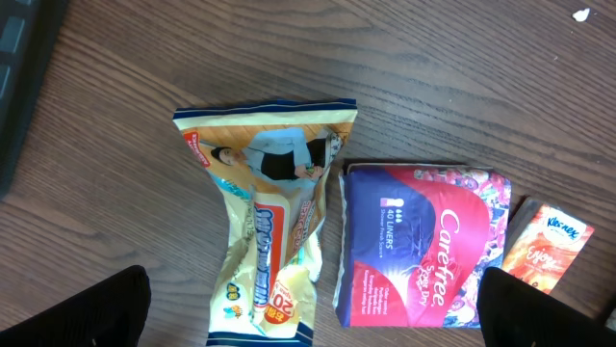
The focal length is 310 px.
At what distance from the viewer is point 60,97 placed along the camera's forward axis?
0.279 m

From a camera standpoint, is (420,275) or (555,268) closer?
(420,275)

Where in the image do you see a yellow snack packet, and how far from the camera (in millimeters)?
(269, 222), 209 millimeters

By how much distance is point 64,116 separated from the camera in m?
0.282

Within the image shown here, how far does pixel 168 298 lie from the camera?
1.027ft

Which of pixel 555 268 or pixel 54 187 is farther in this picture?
pixel 54 187

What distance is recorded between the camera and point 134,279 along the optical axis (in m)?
0.082

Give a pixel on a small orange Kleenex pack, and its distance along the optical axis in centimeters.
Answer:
[549,245], 26.2 centimeters

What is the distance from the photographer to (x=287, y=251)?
0.220 meters

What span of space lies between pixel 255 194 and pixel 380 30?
0.172m

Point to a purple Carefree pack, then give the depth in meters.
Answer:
(423, 245), 0.227 meters

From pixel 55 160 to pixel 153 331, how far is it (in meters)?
0.194

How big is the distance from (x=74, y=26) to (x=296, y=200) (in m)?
0.251

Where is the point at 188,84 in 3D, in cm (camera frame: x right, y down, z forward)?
(-10.6, -7.9, 27.3)

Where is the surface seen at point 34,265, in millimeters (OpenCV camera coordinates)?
(-276, 91, 311)

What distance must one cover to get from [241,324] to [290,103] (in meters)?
0.198

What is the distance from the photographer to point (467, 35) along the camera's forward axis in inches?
10.15

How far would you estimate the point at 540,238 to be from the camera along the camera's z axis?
10.15 inches

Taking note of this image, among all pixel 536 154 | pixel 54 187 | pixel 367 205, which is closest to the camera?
pixel 367 205

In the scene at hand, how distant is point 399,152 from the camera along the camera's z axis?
0.913 ft
